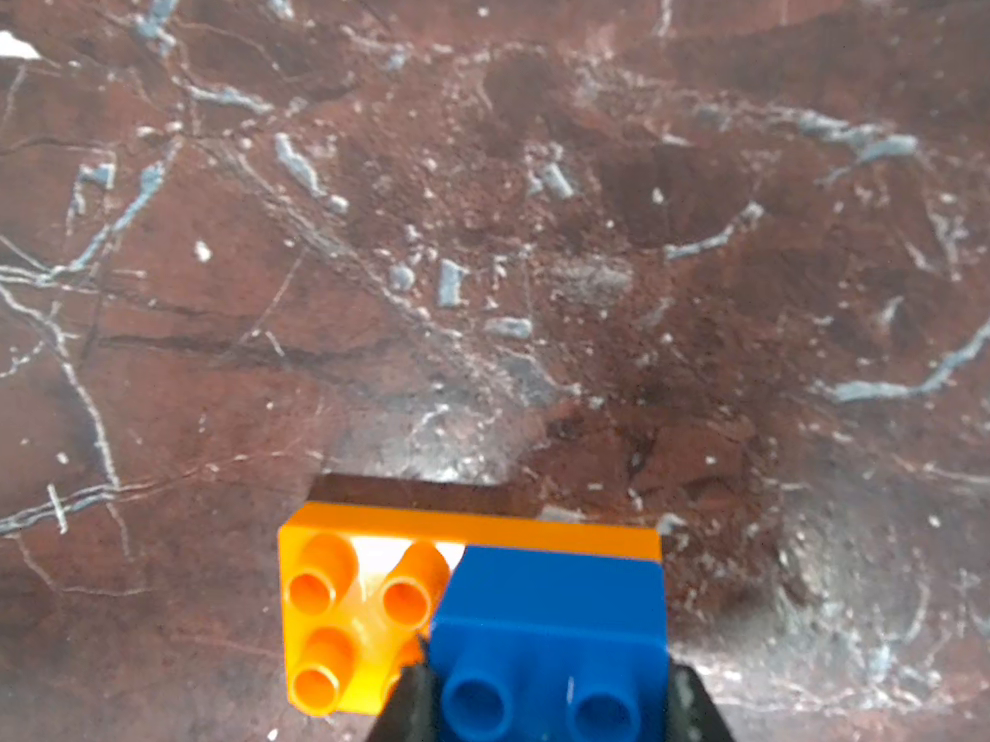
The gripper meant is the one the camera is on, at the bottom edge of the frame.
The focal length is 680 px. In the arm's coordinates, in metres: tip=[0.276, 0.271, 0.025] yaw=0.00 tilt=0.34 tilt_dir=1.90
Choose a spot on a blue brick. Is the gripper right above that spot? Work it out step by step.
Blue brick: pixel (552, 606)
Where the gripper would land: (548, 698)
Gap right in the picture ~ 0.001 m
Gap up in the picture ~ 0.013 m
Picture right, in the arm's axes = (cos(yaw), sin(yaw)) = (cos(0.00), sin(0.00)) = (1.000, 0.000)
Picture up, in the arm's axes = (-sin(yaw), cos(yaw)) = (0.000, 1.000)
Move = gap right * picture right + gap up * picture up = 0.001 * (1.000, 0.000) + 0.013 * (0.000, 1.000) = (0.001, 0.013) m
Goal = tip + move = (0.276, 0.271) + (0.001, 0.013) = (0.277, 0.284) m
Distance to move = sqrt(0.001**2 + 0.013**2) = 0.013 m
Lined up (within 0.02 m)? 0.013 < 0.02, so yes
